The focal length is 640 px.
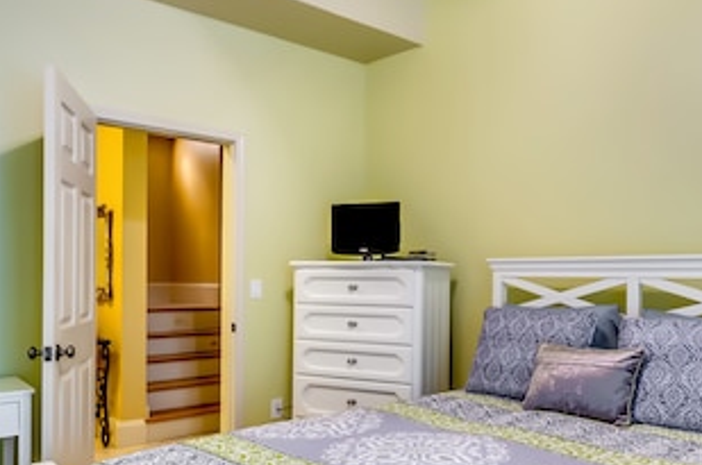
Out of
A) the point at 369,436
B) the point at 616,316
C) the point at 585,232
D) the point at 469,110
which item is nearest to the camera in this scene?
the point at 369,436

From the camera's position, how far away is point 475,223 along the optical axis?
3709mm

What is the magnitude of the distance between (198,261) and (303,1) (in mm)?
3288

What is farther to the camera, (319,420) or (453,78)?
(453,78)

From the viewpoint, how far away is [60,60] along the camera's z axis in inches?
135

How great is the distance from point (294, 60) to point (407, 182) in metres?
1.05

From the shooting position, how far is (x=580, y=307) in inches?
111

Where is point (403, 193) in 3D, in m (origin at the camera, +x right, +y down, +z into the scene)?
(0.36, -0.24, 4.21)

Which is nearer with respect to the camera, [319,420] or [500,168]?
[319,420]

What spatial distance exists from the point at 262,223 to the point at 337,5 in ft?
4.41

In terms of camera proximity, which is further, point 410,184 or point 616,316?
point 410,184

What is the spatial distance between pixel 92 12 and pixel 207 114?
0.73m

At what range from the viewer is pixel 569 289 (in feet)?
10.2

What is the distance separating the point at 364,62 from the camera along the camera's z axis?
4.54 meters

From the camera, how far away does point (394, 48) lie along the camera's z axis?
13.9ft

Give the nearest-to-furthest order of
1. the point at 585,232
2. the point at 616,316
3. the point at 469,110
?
the point at 616,316
the point at 585,232
the point at 469,110

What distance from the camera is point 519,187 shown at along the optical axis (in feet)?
11.4

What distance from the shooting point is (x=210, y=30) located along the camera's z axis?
12.8ft

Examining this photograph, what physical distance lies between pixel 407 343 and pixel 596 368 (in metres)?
1.23

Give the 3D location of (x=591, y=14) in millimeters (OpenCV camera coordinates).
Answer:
(1209, -1077, 3147)

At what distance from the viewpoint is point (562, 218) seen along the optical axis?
3.24 meters

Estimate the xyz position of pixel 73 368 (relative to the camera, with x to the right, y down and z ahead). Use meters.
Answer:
(-1.25, 0.64, 3.07)

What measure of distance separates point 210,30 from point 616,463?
10.6 feet
